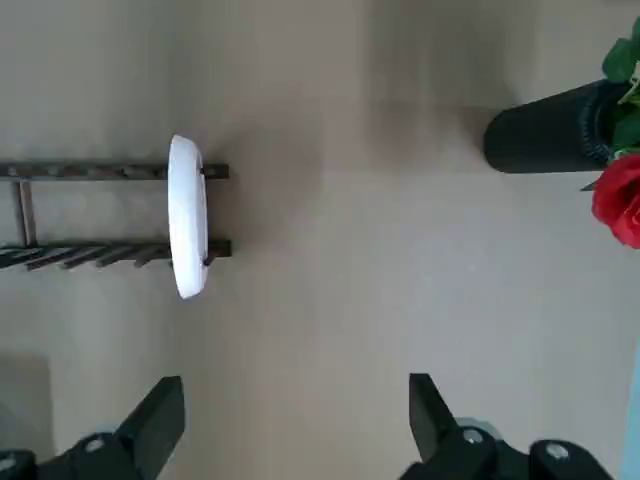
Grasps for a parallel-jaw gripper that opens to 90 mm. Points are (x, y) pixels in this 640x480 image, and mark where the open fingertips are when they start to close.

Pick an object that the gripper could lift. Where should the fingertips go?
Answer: [[166, 221], [210, 220]]

